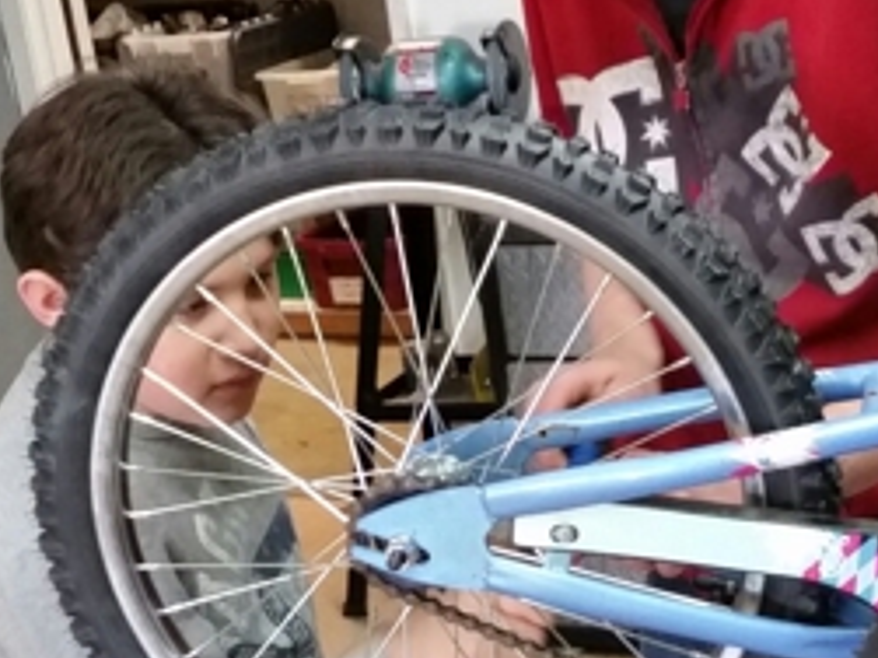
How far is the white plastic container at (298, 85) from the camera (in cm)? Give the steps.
Endpoints: (263, 98), (339, 74)
Actual size ~ 17.2 cm
Size in pixels = sqrt((339 - 263)**2 + (98 - 74)**2) = 80 px
Focal length ~ 1960 px
Distance = focal length * actual size / size in pixels = 1960 * 17.2 / 80 = 421.4 cm
